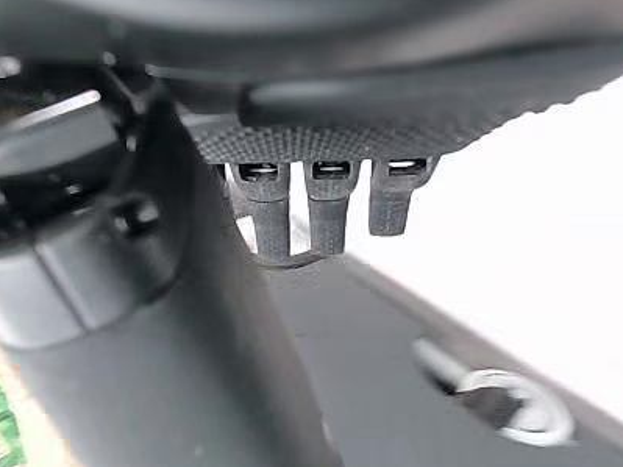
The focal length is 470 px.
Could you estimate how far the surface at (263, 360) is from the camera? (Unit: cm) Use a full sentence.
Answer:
The surface at (263, 360) lies at roughly 7.4 cm from the camera.
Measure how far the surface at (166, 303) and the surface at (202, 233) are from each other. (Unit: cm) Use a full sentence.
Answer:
Taking depth into account, the surface at (166, 303) and the surface at (202, 233) are 1.1 cm apart.
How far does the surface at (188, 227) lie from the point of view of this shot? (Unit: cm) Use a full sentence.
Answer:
The depth of the surface at (188, 227) is 6.1 cm.
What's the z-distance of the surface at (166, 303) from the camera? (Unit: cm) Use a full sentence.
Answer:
The surface at (166, 303) appears at a camera distance of 5.9 cm.
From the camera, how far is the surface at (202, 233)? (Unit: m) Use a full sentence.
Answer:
Seen from the camera, the surface at (202, 233) lies at a depth of 0.064 m.
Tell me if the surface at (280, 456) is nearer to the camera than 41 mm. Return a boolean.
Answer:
false
